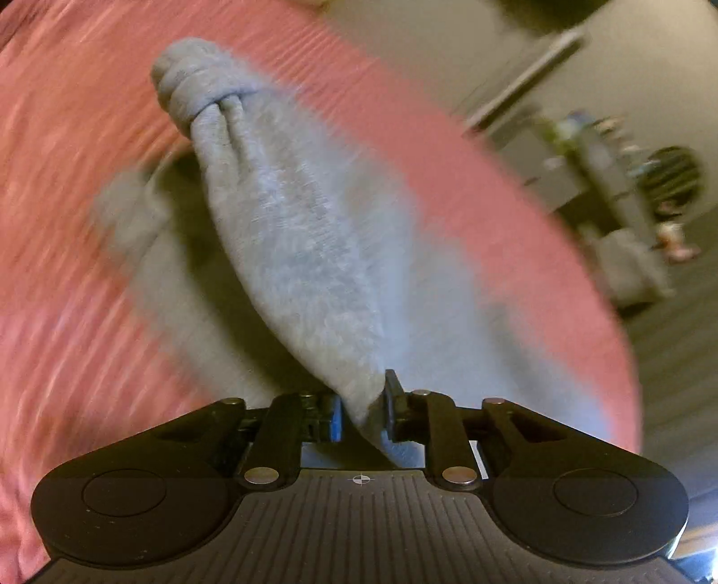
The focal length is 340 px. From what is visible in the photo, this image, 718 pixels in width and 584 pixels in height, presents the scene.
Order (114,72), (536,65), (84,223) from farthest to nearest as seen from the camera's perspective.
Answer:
(536,65), (114,72), (84,223)

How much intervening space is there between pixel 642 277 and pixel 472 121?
1.103m

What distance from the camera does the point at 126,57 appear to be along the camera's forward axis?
0.237m

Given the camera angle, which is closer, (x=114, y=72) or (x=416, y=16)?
(x=114, y=72)

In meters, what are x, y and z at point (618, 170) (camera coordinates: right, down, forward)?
(1.193, -0.619, 1.151)

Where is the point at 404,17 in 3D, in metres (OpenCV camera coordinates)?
(0.222, -1.493, 1.293)

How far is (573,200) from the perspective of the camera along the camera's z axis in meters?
1.377

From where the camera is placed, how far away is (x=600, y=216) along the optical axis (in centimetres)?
135.2

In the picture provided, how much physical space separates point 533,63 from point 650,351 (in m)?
1.498

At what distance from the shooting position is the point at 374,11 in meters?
1.302

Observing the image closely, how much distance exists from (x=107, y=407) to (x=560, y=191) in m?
1.722

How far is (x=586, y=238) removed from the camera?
1.413 meters

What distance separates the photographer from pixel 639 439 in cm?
56.9

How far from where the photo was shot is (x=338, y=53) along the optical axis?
1.532ft

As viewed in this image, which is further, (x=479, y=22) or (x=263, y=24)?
(x=479, y=22)

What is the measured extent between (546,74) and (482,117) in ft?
1.333

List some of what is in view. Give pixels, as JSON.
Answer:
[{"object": "grey pants", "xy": [305, 251]}, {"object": "pink ribbed bedspread", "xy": [67, 314]}]

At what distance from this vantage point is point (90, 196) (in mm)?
183
